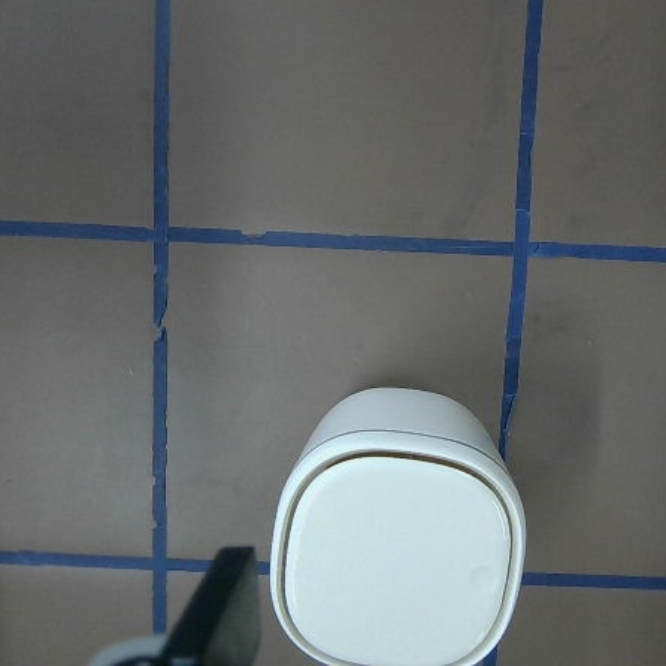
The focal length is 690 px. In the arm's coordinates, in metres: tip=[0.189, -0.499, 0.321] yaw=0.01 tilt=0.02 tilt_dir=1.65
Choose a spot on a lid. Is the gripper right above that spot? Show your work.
Lid: pixel (397, 554)
Spot straight below the gripper: (432, 359)
Offset right in the image ≈ -0.023 m
Offset up in the image ≈ -0.079 m
Image right, in the arm's axes = (cos(yaw), sin(yaw)) = (cos(0.01), sin(0.01)) = (1.000, 0.010)
Image up, in the arm's axes = (-sin(yaw), cos(yaw)) = (-0.010, 1.000)
Move = offset right × image right + offset up × image up = -0.023 × (1.000, 0.010) + (-0.079) × (-0.010, 1.000) = (-0.022, -0.079) m
New position = tip + move = (0.189, -0.499) + (-0.022, -0.079) = (0.167, -0.578) m
Distance to move = √((-0.022)² + (-0.079)²) = 0.082 m
Lined up (within 0.02 m)? 0.082 ≥ 0.02, so no
